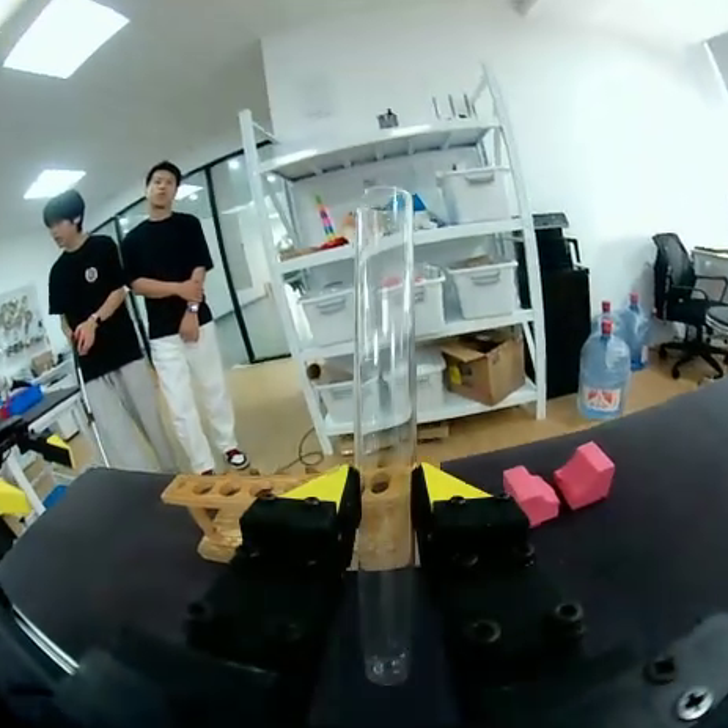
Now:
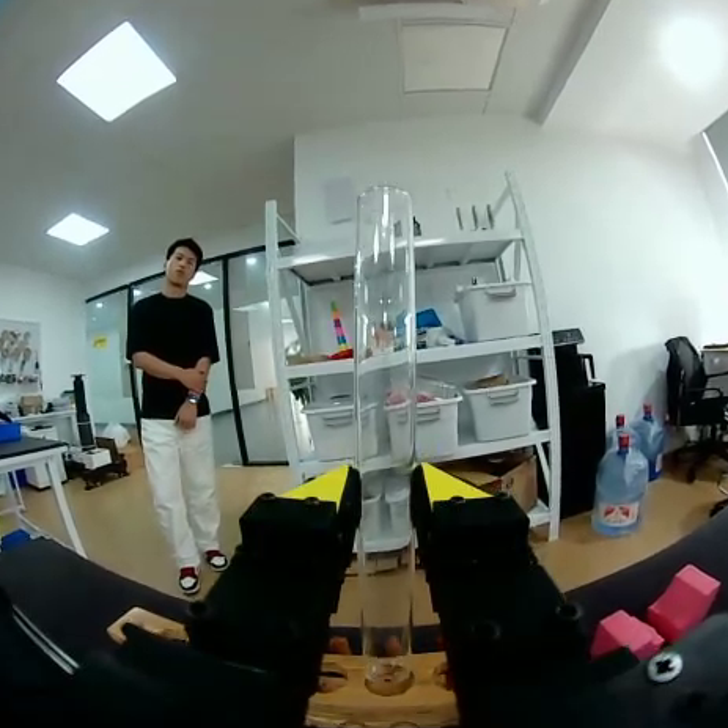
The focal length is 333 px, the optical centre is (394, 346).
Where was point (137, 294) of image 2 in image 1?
[124, 223]
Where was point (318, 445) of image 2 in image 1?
[316, 333]
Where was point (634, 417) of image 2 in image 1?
[620, 305]
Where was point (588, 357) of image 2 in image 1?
[573, 241]
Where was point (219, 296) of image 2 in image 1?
[206, 204]
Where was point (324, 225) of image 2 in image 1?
[301, 120]
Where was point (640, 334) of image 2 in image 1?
[627, 225]
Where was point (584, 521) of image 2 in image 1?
[569, 402]
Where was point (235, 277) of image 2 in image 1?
[219, 183]
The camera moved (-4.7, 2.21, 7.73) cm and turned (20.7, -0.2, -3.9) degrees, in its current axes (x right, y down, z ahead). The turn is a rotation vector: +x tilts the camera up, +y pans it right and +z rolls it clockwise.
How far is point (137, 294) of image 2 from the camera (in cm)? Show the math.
Same point in image 1: (124, 223)
Lens distortion: too large to triangulate
Depth: about 342.4 cm
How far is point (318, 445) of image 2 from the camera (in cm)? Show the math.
Same point in image 1: (316, 333)
Lens distortion: small
Without the rotation = (316, 333) rotated by (-20.7, 0.2, 3.9) degrees = (310, 451)
Disparity in x = 310 - 318 = -8 px, too small to triangulate
Depth: about 132.1 cm
